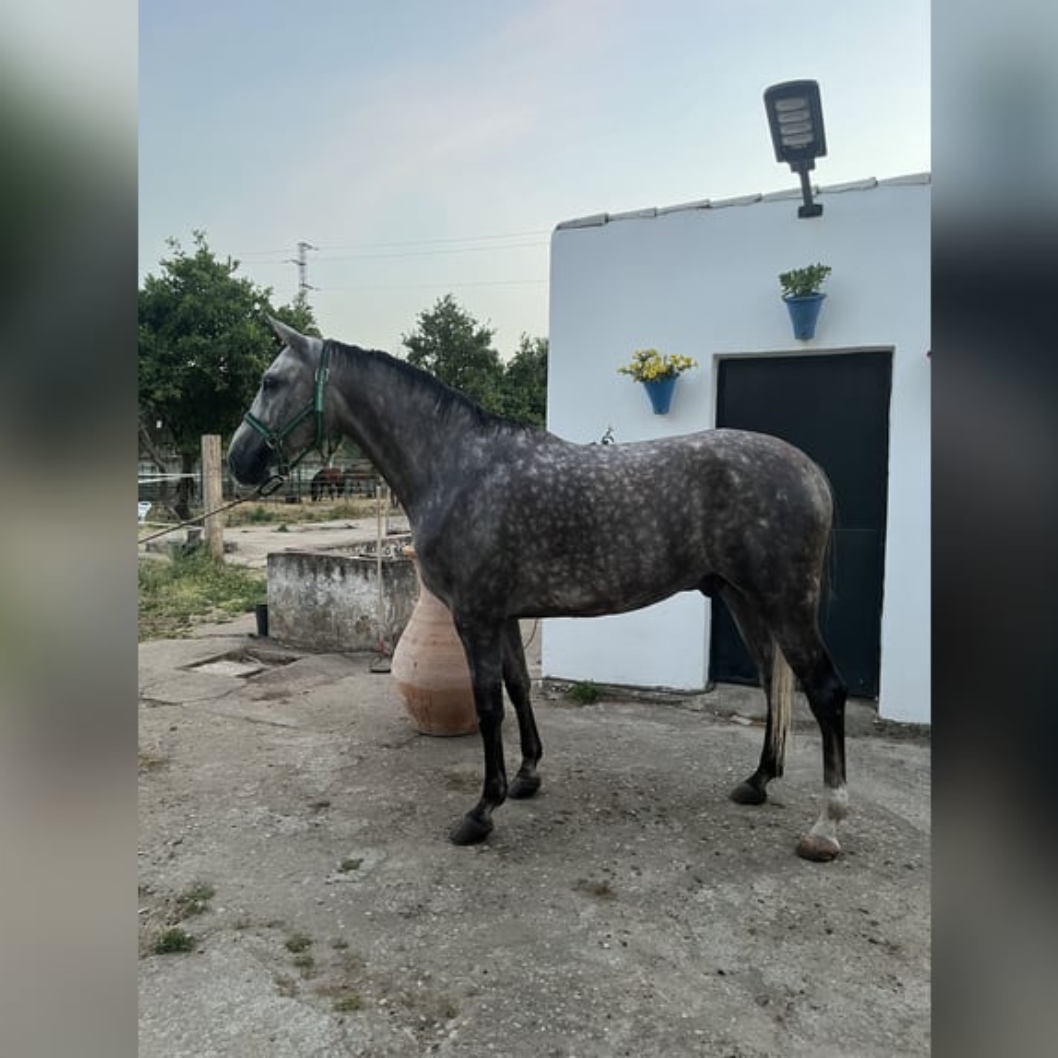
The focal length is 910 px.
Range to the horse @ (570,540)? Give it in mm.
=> Around 3311 mm.
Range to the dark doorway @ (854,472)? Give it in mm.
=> Around 4701 mm.
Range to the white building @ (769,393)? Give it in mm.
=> Around 4786 mm.
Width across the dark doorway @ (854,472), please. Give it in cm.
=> Around 80.1 cm.
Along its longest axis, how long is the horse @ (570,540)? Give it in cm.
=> Around 236.7 cm.
